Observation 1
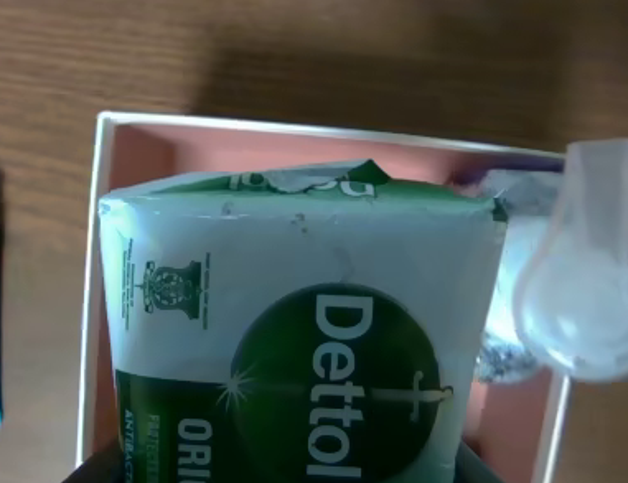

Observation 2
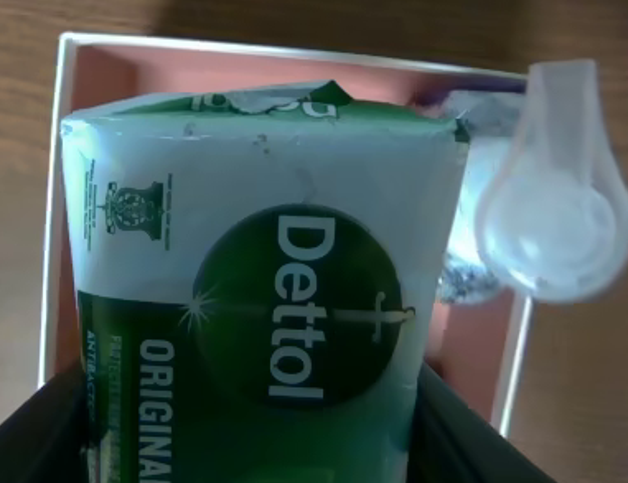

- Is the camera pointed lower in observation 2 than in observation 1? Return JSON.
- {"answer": "yes"}
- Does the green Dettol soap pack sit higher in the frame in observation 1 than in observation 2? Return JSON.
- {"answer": "no"}
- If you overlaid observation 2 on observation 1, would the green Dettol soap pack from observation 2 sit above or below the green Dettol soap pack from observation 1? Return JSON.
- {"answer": "above"}
